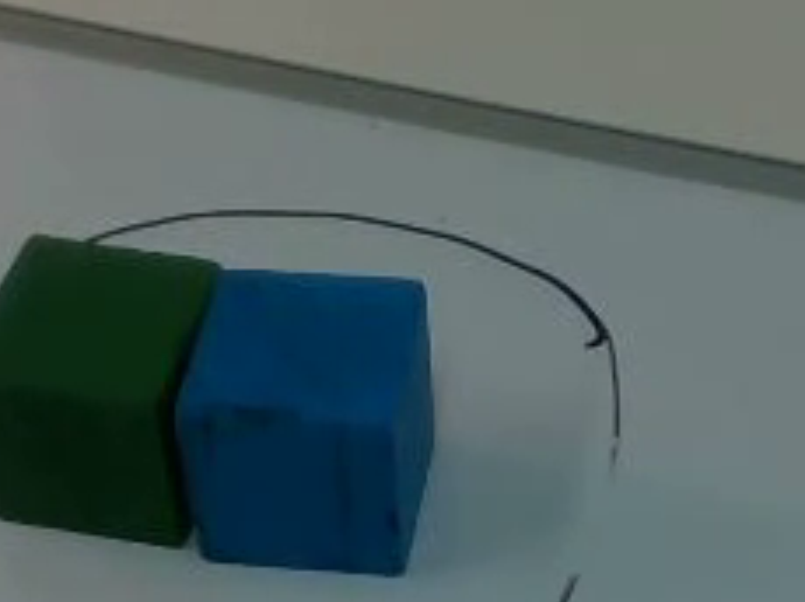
To push the green cube located at [75, 358] away from the blue cube located at [309, 407], which side of the green cube located at [75, 358] does my hand go on, right or left, from the camera's view?
(A) left (B) right
B
Which way would a fan aimed from the blue cube located at [309, 407] at the green cube located at [75, 358] push the air, right or left as seen by the camera?
(A) right (B) left
B
